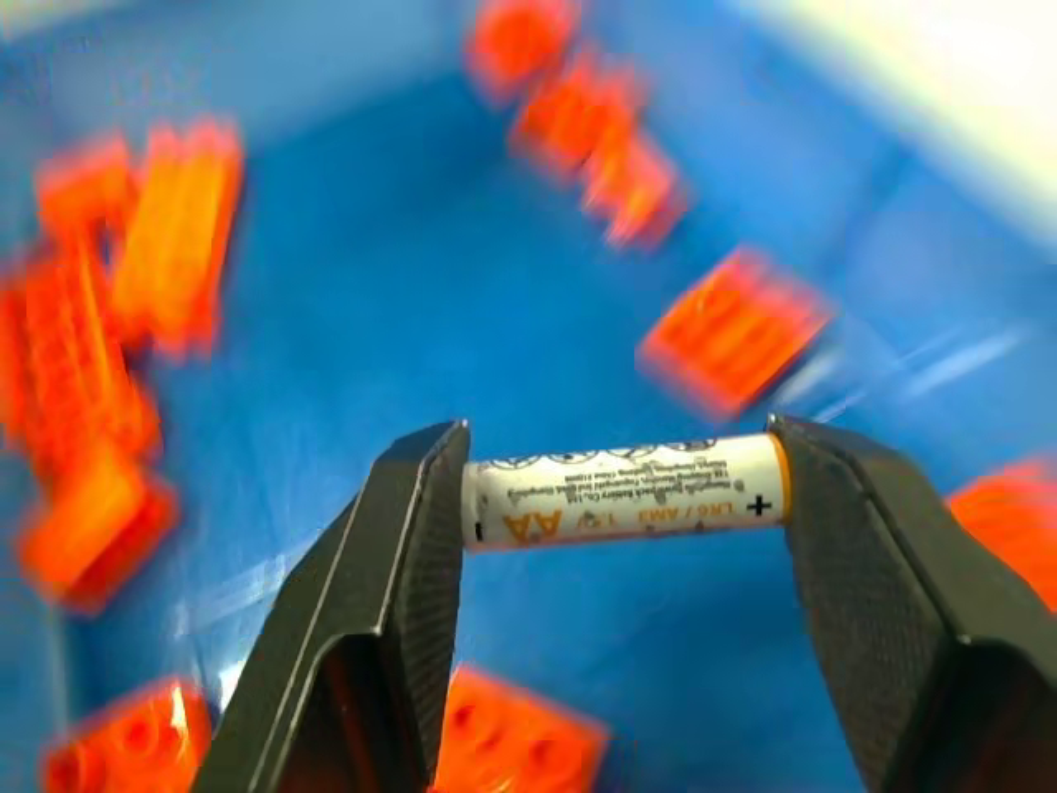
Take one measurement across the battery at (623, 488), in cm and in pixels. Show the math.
True size ≈ 1.3 cm
Edges: (620, 450), (629, 537)
Size in the image = √((629 − 620)² + (537 − 450)²) = 87 px
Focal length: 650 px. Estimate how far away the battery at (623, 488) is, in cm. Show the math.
Distance = focal length × true size ÷ size in the image = 650 × 1.3 ÷ 87 = 9.7 cm
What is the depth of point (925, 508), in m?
0.068
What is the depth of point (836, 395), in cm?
16.1
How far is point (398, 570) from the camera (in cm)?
6.6
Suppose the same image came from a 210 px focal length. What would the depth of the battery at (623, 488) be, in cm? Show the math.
Distance = focal length × true size ÷ size in the image = 210 × 1.3 ÷ 87 = 3.1 cm
